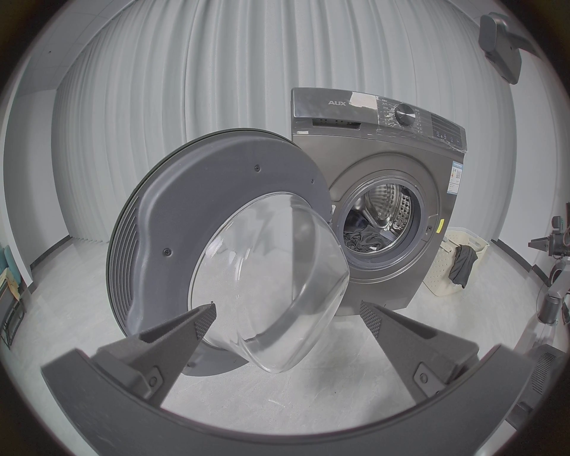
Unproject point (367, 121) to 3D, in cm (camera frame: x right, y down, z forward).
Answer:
(19.9, -25.7, 29.8)

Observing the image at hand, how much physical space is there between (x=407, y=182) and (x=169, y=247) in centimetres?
53.9

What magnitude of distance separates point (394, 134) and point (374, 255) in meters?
0.430

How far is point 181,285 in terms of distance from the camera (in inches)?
5.09

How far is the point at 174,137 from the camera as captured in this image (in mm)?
733

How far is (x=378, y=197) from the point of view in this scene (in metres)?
0.681

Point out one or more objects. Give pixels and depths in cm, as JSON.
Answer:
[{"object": "open door", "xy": [226, 238], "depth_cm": 15.6}]

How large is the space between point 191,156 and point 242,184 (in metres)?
0.059

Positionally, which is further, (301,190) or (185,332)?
(301,190)

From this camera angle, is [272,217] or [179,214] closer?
[179,214]

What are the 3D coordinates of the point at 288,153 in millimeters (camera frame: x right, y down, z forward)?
(4, -102, 200)

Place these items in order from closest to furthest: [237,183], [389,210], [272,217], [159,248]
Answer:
[159,248] < [237,183] < [272,217] < [389,210]

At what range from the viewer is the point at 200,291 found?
0.145 meters

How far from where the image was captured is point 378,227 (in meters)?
0.749

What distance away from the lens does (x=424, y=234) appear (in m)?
0.431

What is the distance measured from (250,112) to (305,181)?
73.7 cm

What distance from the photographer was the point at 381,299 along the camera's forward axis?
566 mm

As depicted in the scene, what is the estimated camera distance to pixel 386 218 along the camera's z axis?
2.392 ft
